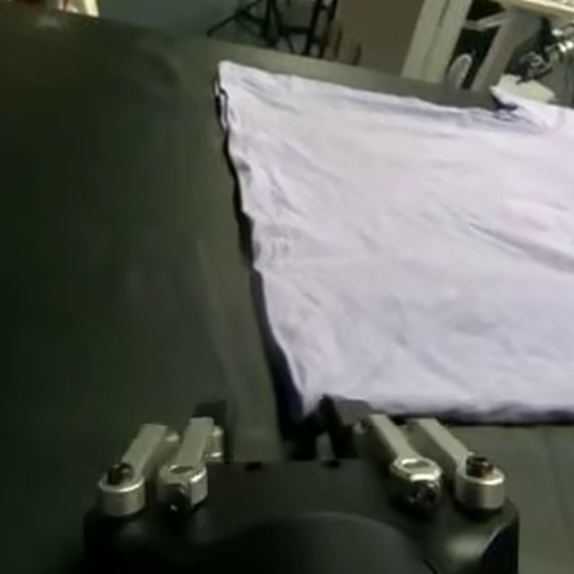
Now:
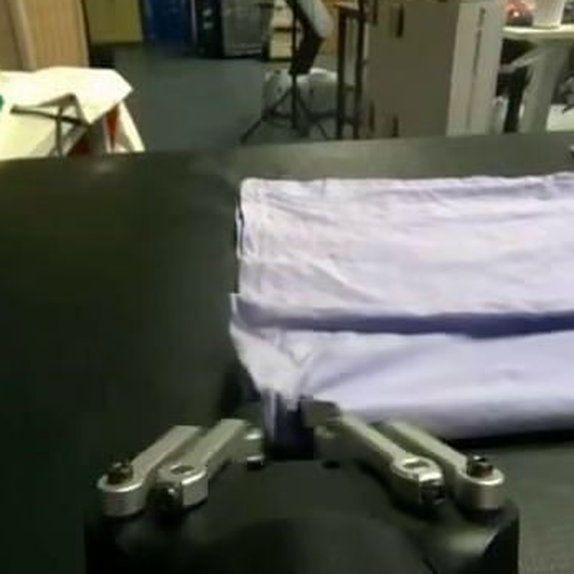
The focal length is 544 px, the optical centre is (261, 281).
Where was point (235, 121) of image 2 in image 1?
[203, 12]
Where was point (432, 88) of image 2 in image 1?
[399, 26]
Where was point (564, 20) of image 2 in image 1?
out of view
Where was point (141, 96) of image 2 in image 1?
out of view
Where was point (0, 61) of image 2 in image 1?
out of view
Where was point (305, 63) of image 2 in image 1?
out of view
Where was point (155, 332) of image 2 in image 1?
[70, 182]
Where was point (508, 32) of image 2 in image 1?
out of view
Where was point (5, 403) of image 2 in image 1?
out of view
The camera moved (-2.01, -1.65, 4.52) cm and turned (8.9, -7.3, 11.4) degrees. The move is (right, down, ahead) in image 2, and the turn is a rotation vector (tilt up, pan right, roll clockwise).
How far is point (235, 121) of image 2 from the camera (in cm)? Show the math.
Same point in image 1: (203, 12)
Lens distortion: small
With the camera's turn undone = (203, 12) rotated by (-8.9, 7.3, -11.4) degrees = (233, 121)
Parallax in x = 233 - 235 = -2 px, too small to triangulate
Estimated depth ≈ 360.7 cm
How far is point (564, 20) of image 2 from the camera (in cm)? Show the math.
Same point in image 1: out of view, so can't triangulate
Estimated depth ≈ 134.1 cm
